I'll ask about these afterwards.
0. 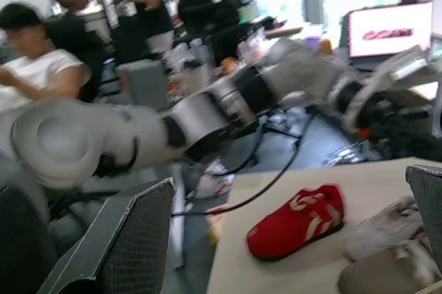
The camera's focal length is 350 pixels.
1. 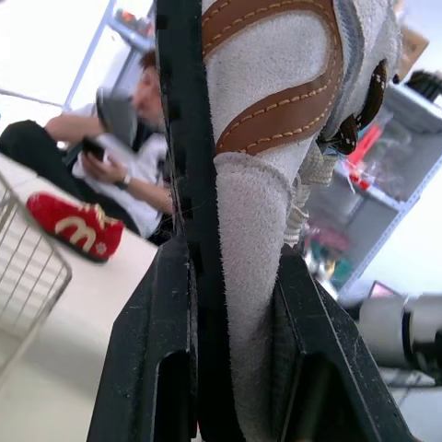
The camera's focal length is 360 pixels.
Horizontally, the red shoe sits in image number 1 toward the left.
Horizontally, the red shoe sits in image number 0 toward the right.
